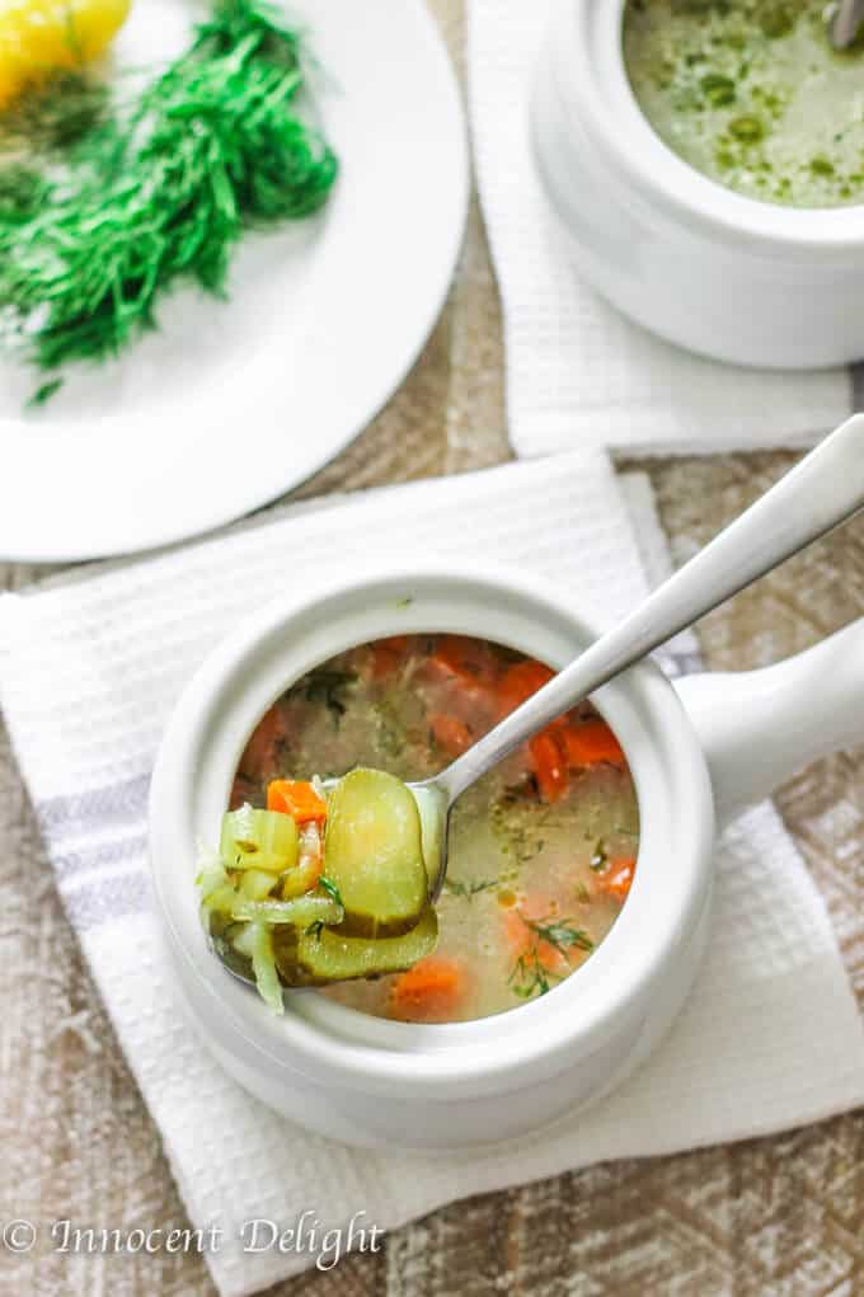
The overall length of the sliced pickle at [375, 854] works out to 3.4 cm.
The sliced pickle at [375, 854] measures 2.0 cm across.
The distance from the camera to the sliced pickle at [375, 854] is 51.1 cm.
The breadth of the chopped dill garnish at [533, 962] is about 1.6 cm.
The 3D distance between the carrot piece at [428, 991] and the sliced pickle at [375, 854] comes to 4.0 cm.
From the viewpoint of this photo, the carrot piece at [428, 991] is 53.5 cm away.
